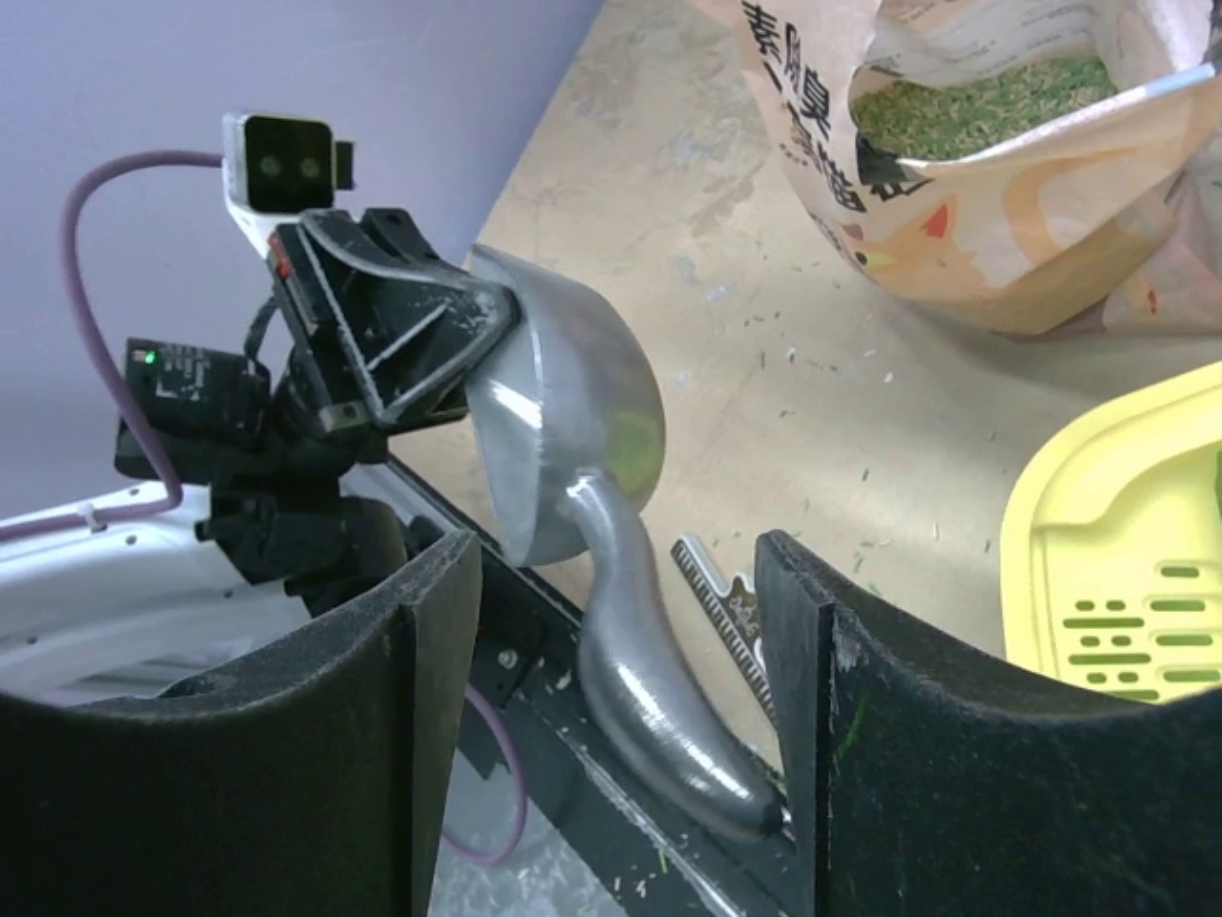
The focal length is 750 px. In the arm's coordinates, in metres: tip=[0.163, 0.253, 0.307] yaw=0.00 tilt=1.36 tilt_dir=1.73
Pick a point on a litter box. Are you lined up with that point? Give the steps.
Litter box: at (1114, 520)
Spot straight below the gripper: (634, 554)
Offset right in the picture: about 0.075 m
Offset up in the picture: about 0.046 m
Picture right, in the arm's axes = (cos(yaw), sin(yaw)) = (cos(0.00), sin(0.00)) = (1.000, 0.000)
Picture up, in the arm's axes = (-sin(yaw), cos(yaw)) = (0.000, 1.000)
Move = offset right * picture right + offset up * picture up = 0.075 * (1.000, 0.000) + 0.046 * (0.000, 1.000) = (0.075, 0.046) m
Goal = tip + move = (0.163, 0.253) + (0.075, 0.046) = (0.238, 0.299) m
Distance to move = sqrt(0.075^2 + 0.046^2) = 0.088 m
Lined up (within 0.02 m)? 0.088 >= 0.02, so no
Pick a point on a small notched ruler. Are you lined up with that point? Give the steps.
Small notched ruler: at (728, 602)
Spot straight below the gripper: (634, 554)
Offset right in the picture: about -0.134 m (measured parallel to the ground, though from here the point appears right of the landing spot)
Offset up in the picture: about 0.063 m (measured parallel to the ground, though from here the point appears below the landing spot)
Picture right, in the arm's axes = (cos(yaw), sin(yaw)) = (cos(0.00), sin(0.00)) = (1.000, 0.000)
Picture up, in the arm's axes = (-sin(yaw), cos(yaw)) = (0.000, 1.000)
Move = offset right * picture right + offset up * picture up = -0.134 * (1.000, 0.000) + 0.063 * (0.000, 1.000) = (-0.134, 0.063) m
Goal = tip + move = (0.163, 0.253) + (-0.134, 0.063) = (0.029, 0.316) m
Distance to move = sqrt((-0.134)^2 + 0.063^2) = 0.148 m
Lined up (within 0.02 m)? 0.148 >= 0.02, so no
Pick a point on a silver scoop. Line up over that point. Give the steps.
Silver scoop: at (566, 400)
Spot straight below the gripper: (634, 554)
Offset right in the picture: about -0.023 m
Offset up in the picture: about 0.045 m
Picture right, in the arm's axes = (cos(yaw), sin(yaw)) = (cos(0.00), sin(0.00)) = (1.000, 0.000)
Picture up, in the arm's axes = (-sin(yaw), cos(yaw)) = (0.000, 1.000)
Move = offset right * picture right + offset up * picture up = -0.023 * (1.000, 0.000) + 0.045 * (0.000, 1.000) = (-0.023, 0.045) m
Goal = tip + move = (0.163, 0.253) + (-0.023, 0.045) = (0.140, 0.298) m
Distance to move = sqrt((-0.023)^2 + 0.045^2) = 0.051 m
Lined up before the move (within 0.02 m)? 0.051 >= 0.02, so no
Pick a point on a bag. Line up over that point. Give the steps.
Bag: at (1075, 220)
Spot straight below the gripper: (634, 554)
Offset right in the picture: about 0.091 m
Offset up in the picture: about 0.160 m
Picture right, in the arm's axes = (cos(yaw), sin(yaw)) = (cos(0.00), sin(0.00)) = (1.000, 0.000)
Picture up, in the arm's axes = (-sin(yaw), cos(yaw)) = (0.000, 1.000)
Move = offset right * picture right + offset up * picture up = 0.091 * (1.000, 0.000) + 0.160 * (0.000, 1.000) = (0.091, 0.160) m
Goal = tip + move = (0.163, 0.253) + (0.091, 0.160) = (0.254, 0.413) m
Distance to move = sqrt(0.091^2 + 0.160^2) = 0.184 m
Lined up before the move (within 0.02 m)? 0.184 >= 0.02, so no
